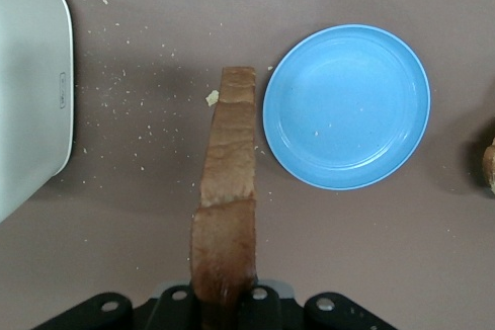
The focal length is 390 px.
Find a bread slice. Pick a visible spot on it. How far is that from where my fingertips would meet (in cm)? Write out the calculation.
Where the fingertips would meet: at (228, 264), depth ≈ 16.4 cm
Bread slice: at (224, 270), depth ≈ 11.3 cm
Ahead = object depth − fingertip depth = 11.3 − 16.4 = -5.1 cm
Right of the fingertips ≈ 0.2 cm
Down from the fingertips ≈ -1.7 cm
Straight-line distance = √(ahead² + right² + down²) = √((-5.1)² + 0.2² + (-1.7)²) = 5.4 cm
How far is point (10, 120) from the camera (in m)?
0.308
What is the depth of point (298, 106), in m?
0.464
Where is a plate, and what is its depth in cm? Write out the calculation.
Pixel: (347, 98)
Opposite edges: (263, 107), (429, 107)
Size in pixels = 429 − 263 = 166 px
True size ≈ 19.7 cm
Depth = focal length × true size ÷ size in pixels = 390 × 19.7 ÷ 166 = 46.3 cm
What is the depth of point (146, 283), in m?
0.521
